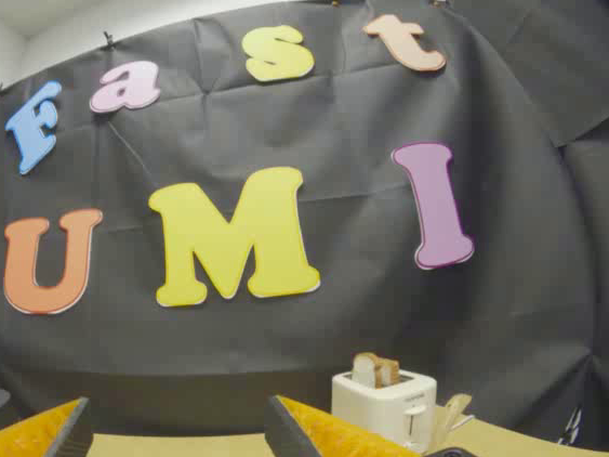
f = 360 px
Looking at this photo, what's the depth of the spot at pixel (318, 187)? 78.6 centimetres
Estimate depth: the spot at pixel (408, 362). 70.2 centimetres
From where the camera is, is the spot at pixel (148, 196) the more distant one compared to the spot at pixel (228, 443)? Yes
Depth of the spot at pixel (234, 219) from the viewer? 75.6 centimetres
